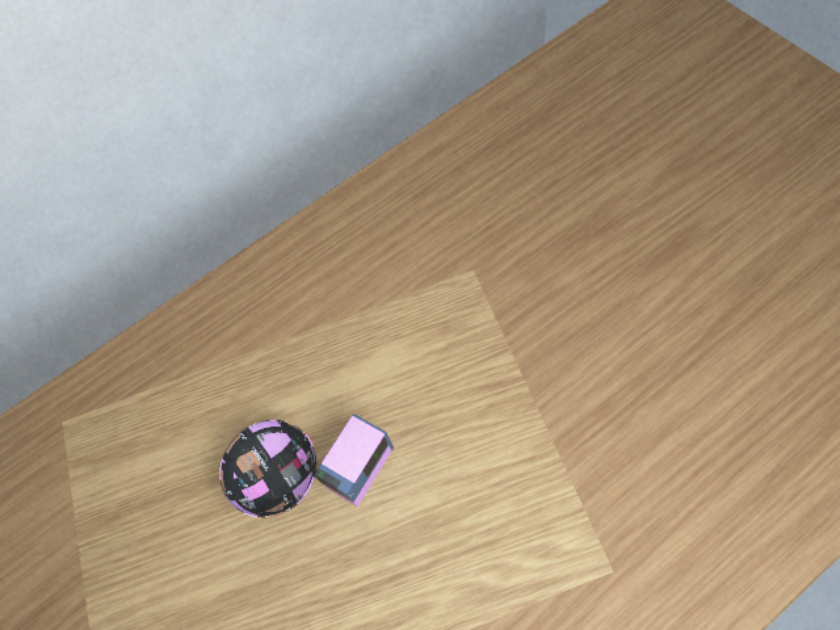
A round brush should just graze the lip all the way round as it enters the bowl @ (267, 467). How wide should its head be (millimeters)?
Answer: 97
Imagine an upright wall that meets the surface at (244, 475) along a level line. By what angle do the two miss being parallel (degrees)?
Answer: 51
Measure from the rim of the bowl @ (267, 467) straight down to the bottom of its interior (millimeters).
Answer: 31
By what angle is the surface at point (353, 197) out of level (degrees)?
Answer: 0
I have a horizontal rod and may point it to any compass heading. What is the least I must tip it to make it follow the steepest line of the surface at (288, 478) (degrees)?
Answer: 0
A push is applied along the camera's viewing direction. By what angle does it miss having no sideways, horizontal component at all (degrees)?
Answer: 27
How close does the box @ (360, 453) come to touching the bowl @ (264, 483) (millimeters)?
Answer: 5
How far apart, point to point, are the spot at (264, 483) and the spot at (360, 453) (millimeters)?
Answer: 122
